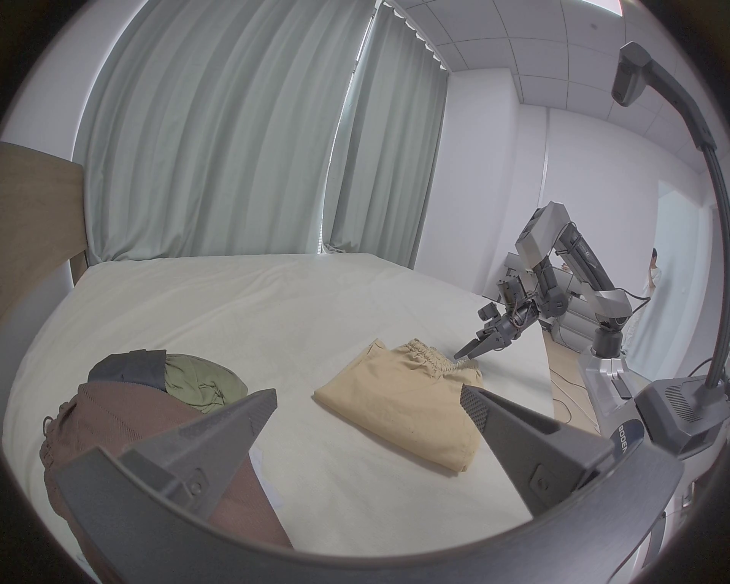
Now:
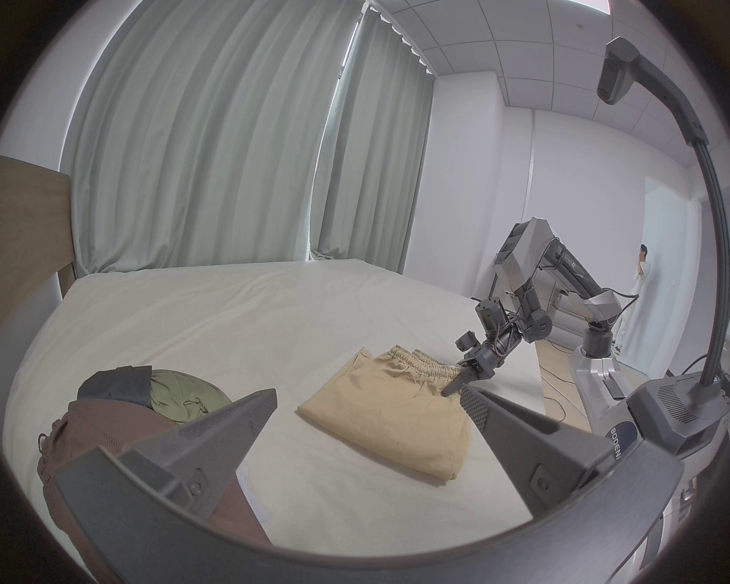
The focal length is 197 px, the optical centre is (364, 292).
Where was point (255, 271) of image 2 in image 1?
[268, 262]
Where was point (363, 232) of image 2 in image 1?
[375, 227]
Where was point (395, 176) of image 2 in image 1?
[408, 171]
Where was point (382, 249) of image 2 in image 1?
[393, 245]
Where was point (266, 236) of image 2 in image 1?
[279, 228]
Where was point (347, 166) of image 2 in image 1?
[361, 160]
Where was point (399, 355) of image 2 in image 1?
[417, 349]
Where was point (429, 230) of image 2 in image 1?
[441, 227]
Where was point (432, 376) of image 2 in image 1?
[446, 373]
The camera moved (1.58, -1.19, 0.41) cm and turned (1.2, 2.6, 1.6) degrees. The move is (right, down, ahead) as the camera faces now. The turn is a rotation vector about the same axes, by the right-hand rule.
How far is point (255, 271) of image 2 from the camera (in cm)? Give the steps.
Match in image 1: (268, 262)
Lens distortion: too large to triangulate
Depth by eye ~ 94.5 cm
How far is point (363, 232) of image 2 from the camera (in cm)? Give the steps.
Match in image 1: (375, 227)
Lens distortion: small
Corrected for the turn = (375, 227) rotated by (-1.2, -2.6, -1.6) degrees = (364, 231)
Shift in x = 364 - 363 = 1 px, too small to triangulate
Depth by eye ~ 181.3 cm
